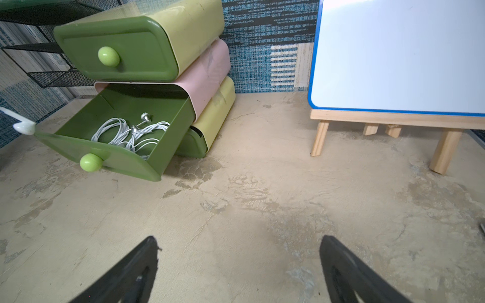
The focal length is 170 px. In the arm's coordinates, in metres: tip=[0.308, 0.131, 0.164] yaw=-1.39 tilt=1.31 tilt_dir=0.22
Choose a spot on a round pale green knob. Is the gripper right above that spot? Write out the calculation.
Round pale green knob: pixel (108, 56)
Spot straight below the gripper: below the picture
Offset right in the picture ~ -0.181 m
Offset up in the picture ~ 0.220 m
Picture right, in the arm's axes = (cos(yaw), sin(yaw)) = (cos(-1.39), sin(-1.39)) = (0.180, -0.984)
Picture up, in the arm's axes = (-sin(yaw), cos(yaw)) = (0.984, 0.180)
Move = offset right * picture right + offset up * picture up = -0.181 * (0.180, -0.984) + 0.220 * (0.984, 0.180) = (0.184, 0.218) m
Target = tip + move = (0.308, 0.131) + (0.184, 0.218) = (0.492, 0.349) m
Length of the move = sqrt(0.184**2 + 0.218**2) = 0.285 m
Lined up (within 0.02 m)? 0.285 >= 0.02, so no
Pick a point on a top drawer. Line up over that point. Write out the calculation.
Top drawer: pixel (140, 41)
Spot straight below the gripper: below the picture
Offset right in the picture ~ -0.126 m
Offset up in the picture ~ 0.216 m
Picture right, in the arm's axes = (cos(yaw), sin(yaw)) = (cos(-1.39), sin(-1.39)) = (0.180, -0.984)
Picture up, in the arm's axes = (-sin(yaw), cos(yaw)) = (0.984, 0.180)
Move = offset right * picture right + offset up * picture up = -0.126 * (0.180, -0.984) + 0.216 * (0.984, 0.180) = (0.190, 0.163) m
Target = tip + move = (0.308, 0.131) + (0.190, 0.163) = (0.498, 0.294) m
Length of the move = sqrt(0.190**2 + 0.163**2) = 0.250 m
Lined up already (within 0.02 m)? 0.250 >= 0.02, so no
